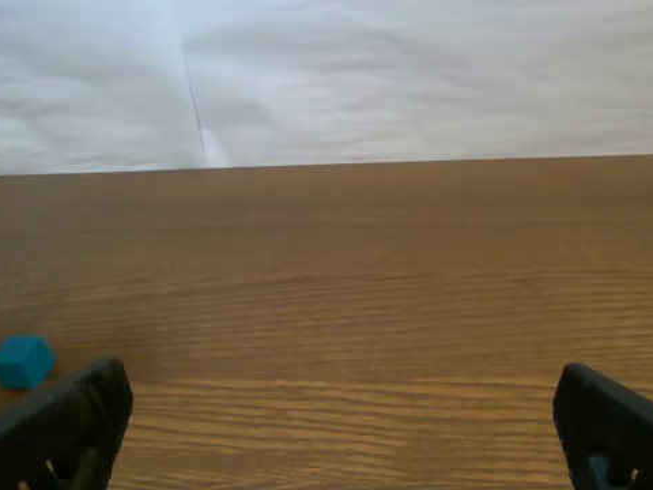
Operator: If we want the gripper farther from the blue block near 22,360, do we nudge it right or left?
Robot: Right.
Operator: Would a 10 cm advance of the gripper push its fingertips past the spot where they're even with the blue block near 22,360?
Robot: No.
